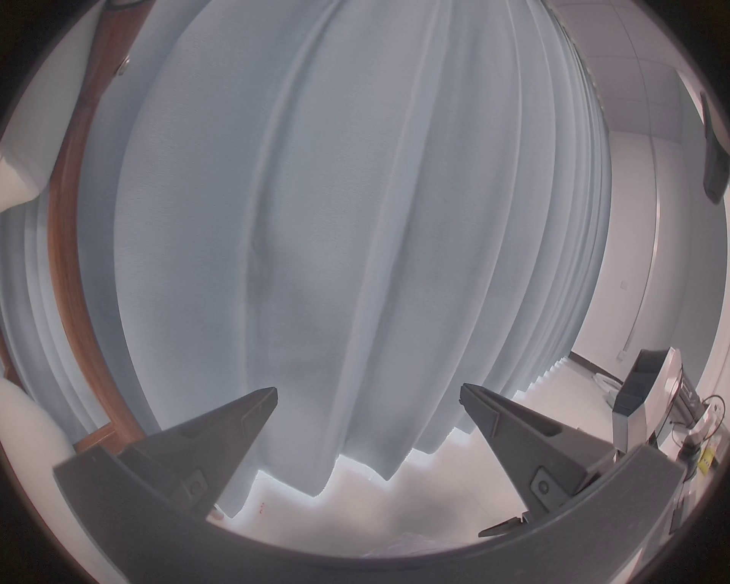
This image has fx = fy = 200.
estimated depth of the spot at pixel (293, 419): 27 cm
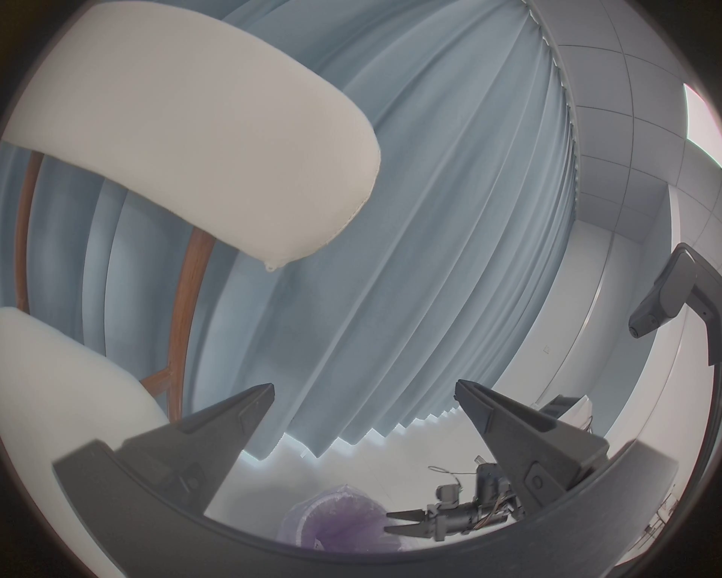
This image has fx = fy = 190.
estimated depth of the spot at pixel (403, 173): 32 cm
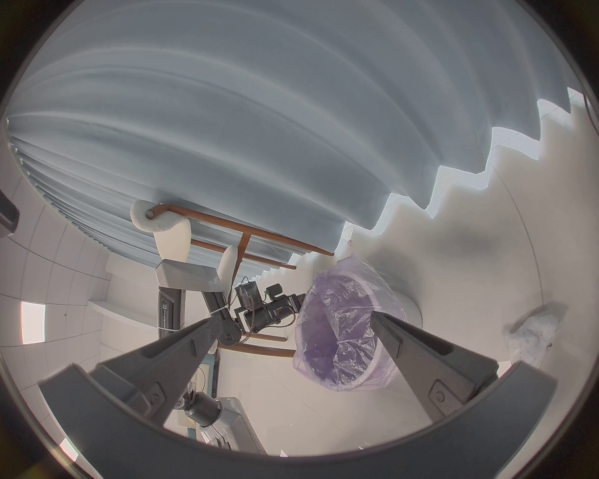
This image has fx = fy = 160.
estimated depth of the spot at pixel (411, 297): 36 cm
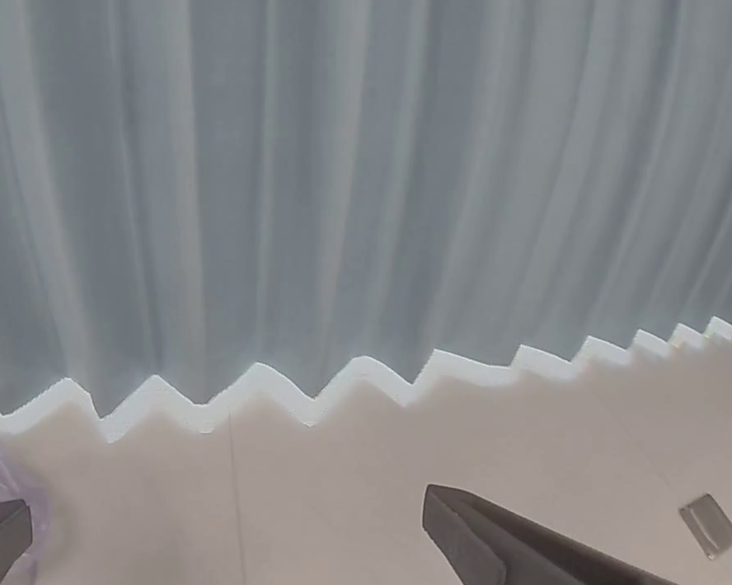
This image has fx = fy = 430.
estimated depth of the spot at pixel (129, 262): 57 cm
